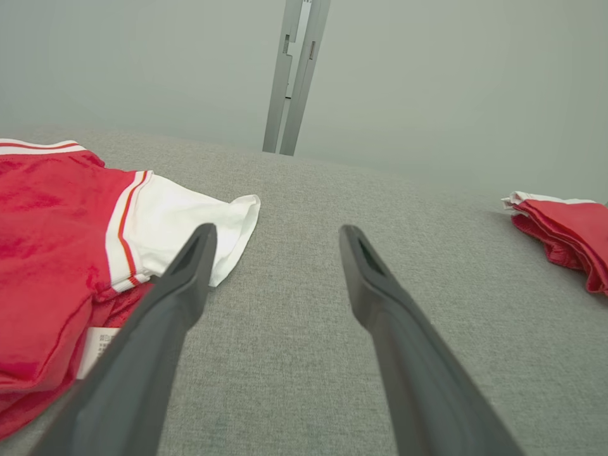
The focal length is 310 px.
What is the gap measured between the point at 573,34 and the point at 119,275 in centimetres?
95.7

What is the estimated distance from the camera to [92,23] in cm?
52.6

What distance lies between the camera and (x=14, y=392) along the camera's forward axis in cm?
11.9

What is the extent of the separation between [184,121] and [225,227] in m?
0.520

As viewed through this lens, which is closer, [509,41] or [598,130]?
[509,41]

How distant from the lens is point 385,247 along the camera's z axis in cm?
30.2

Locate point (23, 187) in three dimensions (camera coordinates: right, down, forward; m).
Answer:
(-0.204, -0.029, 0.197)

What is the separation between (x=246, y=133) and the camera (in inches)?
27.97

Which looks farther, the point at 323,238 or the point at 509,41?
the point at 509,41

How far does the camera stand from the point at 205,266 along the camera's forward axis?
0.087m

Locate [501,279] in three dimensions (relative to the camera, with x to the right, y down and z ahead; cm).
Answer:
(18.3, 4.8, 30.6)

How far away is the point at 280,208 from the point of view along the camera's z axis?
0.315 meters

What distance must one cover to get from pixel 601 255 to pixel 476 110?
0.547 meters

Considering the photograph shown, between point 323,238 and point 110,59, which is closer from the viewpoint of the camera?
point 323,238

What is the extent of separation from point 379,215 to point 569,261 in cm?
20.2

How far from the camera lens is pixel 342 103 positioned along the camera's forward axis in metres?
0.701

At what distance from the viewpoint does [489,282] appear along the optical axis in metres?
0.297

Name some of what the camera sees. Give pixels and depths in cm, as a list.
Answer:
- folded garment (592,244): 31.7 cm
